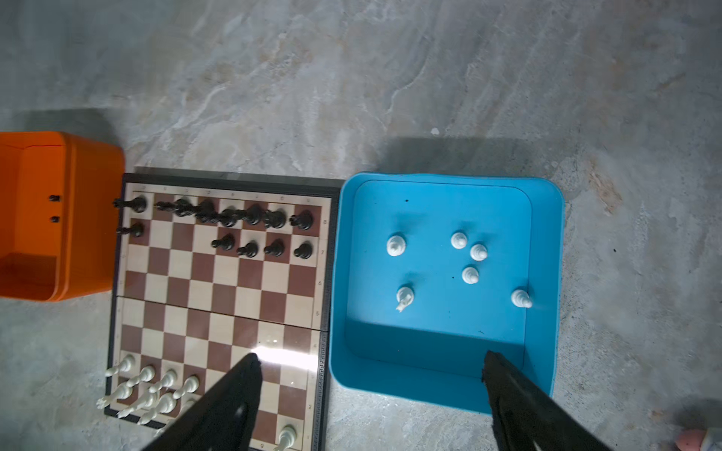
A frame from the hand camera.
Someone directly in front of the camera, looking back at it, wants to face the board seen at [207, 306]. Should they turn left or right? right
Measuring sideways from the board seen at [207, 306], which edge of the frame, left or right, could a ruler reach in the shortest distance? left
